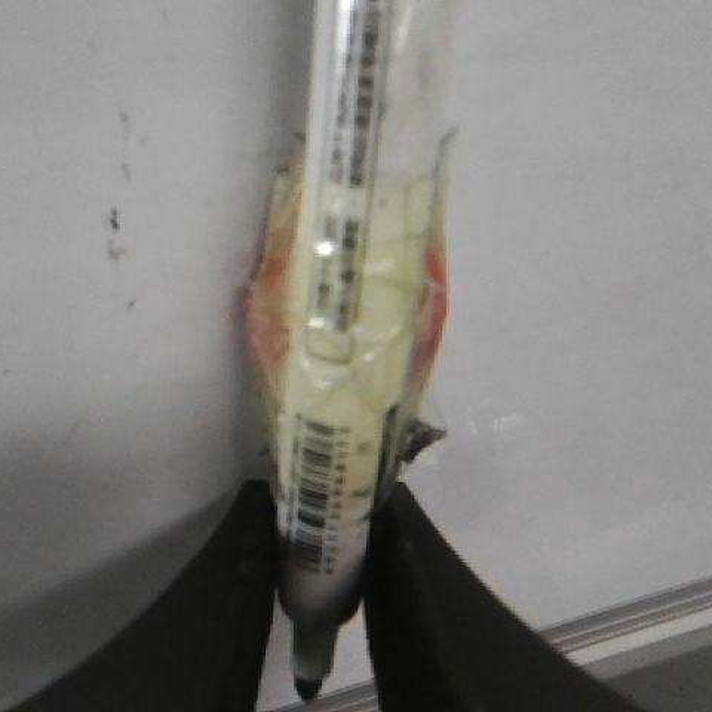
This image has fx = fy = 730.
To aim the TCP right at the taped marker at (334,386), is that up or down in the image?
Answer: up
